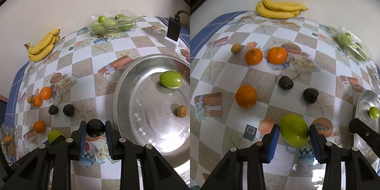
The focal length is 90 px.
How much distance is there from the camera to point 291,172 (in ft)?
0.385

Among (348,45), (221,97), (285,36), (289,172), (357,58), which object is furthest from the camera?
(357,58)

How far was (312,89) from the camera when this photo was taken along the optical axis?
0.158 meters

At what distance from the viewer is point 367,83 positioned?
0.764ft

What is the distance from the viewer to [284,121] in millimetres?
112

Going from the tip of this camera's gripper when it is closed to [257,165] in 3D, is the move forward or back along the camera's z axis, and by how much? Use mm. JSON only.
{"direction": "back", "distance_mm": 80}

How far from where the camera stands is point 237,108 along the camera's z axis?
0.473 feet

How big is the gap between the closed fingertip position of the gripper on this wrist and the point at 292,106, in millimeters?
43

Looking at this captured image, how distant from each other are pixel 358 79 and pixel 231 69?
0.364 metres

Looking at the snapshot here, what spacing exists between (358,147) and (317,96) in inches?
7.57

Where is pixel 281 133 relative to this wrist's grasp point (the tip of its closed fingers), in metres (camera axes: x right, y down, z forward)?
(-0.016, 0.005, -0.015)

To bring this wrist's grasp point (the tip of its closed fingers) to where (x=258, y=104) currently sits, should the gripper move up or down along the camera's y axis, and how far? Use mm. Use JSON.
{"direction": "up", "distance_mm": 29}

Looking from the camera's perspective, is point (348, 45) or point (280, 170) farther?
point (348, 45)

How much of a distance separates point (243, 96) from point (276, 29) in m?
0.235

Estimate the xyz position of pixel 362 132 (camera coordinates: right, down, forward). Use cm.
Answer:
(10.5, 4.9, 8.0)

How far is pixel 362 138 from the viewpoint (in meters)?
0.077

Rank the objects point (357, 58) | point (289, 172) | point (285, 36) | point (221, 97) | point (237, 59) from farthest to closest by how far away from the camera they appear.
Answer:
point (357, 58) > point (285, 36) > point (237, 59) > point (221, 97) > point (289, 172)

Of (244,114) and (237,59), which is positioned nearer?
(244,114)

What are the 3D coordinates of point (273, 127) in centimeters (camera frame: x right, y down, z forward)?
(-1.4, 4.0, 10.3)

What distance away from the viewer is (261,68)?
178mm

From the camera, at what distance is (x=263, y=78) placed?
0.562 feet

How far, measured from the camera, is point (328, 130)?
15.5cm

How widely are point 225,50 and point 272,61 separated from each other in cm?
15.3

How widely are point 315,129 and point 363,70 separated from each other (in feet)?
1.140

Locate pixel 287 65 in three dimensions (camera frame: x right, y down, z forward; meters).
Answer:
(0.004, -0.064, 0.189)

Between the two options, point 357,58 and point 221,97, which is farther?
point 357,58

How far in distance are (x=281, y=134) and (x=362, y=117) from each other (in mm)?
234
